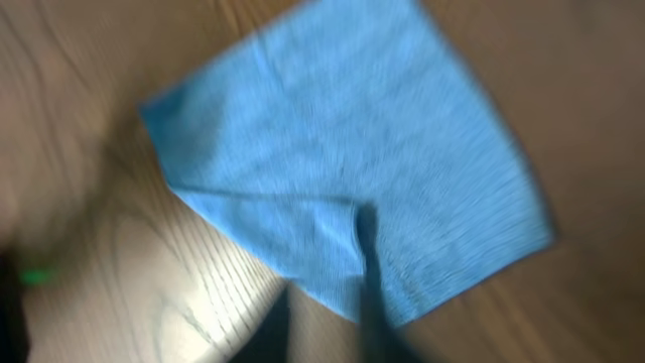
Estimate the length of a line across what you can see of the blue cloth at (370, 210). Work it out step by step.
Physical size ≈ 31.0 cm
Edges: (260, 31), (430, 308)
Size in the image = √((430 − 260)² + (308 − 31)²) = 325 px
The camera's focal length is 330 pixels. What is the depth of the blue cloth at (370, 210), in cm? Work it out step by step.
Distance from the camera = focal length × physical size ÷ size in the image = 330 × 31.0 ÷ 325 = 31.5 cm
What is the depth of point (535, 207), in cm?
24.7
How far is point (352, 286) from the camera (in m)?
0.269
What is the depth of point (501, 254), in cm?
24.5
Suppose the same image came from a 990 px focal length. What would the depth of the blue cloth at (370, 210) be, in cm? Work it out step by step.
Distance from the camera = focal length × physical size ÷ size in the image = 990 × 31.0 ÷ 325 = 94.4 cm
